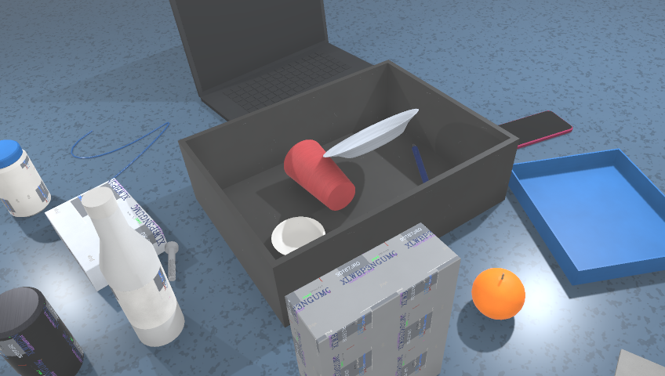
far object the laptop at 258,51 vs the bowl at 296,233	The laptop.
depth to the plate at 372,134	83.4 cm.
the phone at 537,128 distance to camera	92.2 cm.
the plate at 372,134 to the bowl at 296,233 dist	21.1 cm.
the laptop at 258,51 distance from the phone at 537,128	59.4 cm.
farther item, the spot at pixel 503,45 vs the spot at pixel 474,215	The spot at pixel 503,45.
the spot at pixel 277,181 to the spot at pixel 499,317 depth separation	24.1 cm.
